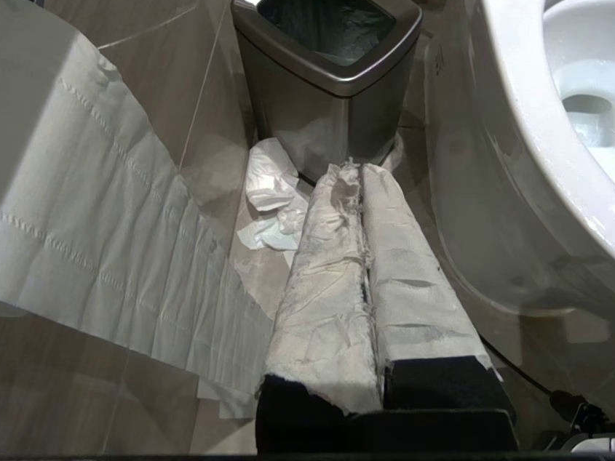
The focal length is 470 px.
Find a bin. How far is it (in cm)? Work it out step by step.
Pixel: (327, 25)
Edges: (246, 78), (416, 40)
Size in the image = sqrt((416 - 246)^2 + (78 - 40)^2) = 174 px
True size ≈ 24.9 cm
Depth = focal length * true size / size in the image = 470 * 24.9 / 174 = 67.3 cm
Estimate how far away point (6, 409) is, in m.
0.285
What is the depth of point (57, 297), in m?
0.169
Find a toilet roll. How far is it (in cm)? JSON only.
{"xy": [20, 205], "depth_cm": 15.1}
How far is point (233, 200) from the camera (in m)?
0.797
